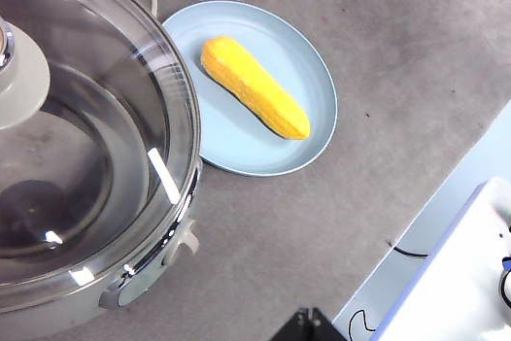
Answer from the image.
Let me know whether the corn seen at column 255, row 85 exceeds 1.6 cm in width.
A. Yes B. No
A.
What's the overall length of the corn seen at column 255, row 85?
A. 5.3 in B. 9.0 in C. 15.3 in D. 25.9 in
A.
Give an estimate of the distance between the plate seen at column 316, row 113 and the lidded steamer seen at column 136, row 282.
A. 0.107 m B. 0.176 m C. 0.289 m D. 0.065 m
C.
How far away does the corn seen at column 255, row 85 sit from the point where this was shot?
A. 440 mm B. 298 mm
A.
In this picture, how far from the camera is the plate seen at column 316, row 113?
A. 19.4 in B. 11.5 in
A.
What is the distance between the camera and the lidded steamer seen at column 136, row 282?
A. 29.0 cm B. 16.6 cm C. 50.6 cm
A.
